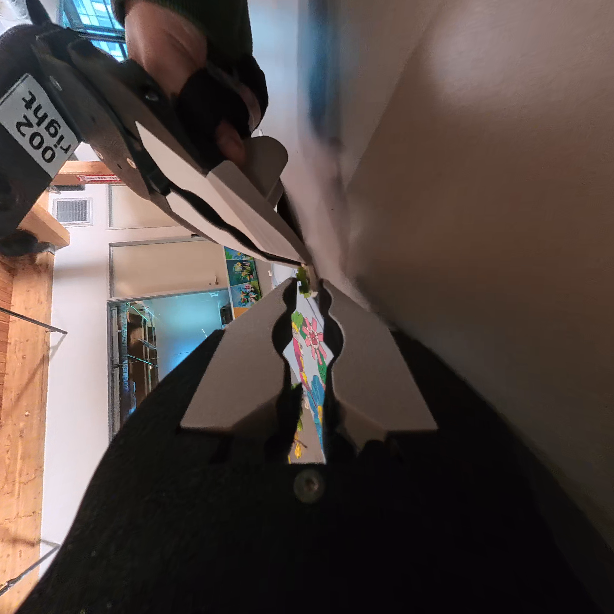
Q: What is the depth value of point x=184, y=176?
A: About 13 centimetres
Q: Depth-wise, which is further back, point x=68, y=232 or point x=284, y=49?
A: Point x=68, y=232
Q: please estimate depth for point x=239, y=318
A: About 10 centimetres
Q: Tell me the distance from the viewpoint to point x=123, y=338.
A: About 370 centimetres
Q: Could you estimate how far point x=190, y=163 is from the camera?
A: About 12 centimetres
